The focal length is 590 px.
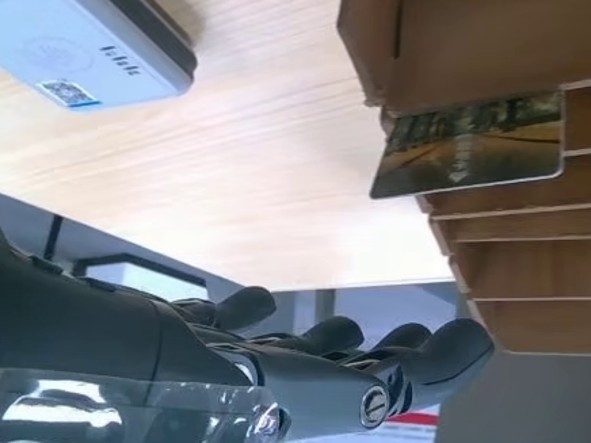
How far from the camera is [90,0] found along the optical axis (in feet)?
0.794

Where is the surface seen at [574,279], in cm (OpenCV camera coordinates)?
(10.9, 2.3, 22.1)

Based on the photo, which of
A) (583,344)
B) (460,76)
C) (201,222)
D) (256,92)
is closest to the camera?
(460,76)

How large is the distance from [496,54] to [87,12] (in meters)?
0.168

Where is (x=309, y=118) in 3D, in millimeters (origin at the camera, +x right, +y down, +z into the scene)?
(10, -65, 367)

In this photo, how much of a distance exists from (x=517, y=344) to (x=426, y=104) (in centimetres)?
13.0

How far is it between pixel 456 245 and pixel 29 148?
366 mm

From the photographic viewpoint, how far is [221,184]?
493 millimetres

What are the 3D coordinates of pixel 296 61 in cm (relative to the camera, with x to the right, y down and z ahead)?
(0.1, -8.6, 31.0)

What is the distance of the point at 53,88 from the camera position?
1.007ft

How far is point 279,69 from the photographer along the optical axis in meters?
0.317

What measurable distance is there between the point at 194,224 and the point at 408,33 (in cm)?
44.0

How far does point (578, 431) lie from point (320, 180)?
24.7cm

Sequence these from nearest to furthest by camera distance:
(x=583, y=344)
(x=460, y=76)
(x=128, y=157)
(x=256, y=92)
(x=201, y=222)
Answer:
(x=460, y=76) < (x=583, y=344) < (x=256, y=92) < (x=128, y=157) < (x=201, y=222)

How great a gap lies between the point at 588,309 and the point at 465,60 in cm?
12.9

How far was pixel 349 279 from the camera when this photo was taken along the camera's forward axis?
75.6 cm

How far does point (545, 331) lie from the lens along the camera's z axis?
0.245 meters

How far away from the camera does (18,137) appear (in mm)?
452

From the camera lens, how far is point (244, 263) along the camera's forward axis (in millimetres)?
733

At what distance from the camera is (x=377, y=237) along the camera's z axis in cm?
57.4

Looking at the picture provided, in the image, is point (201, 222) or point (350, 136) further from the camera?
point (201, 222)

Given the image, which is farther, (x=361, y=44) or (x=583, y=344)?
(x=583, y=344)
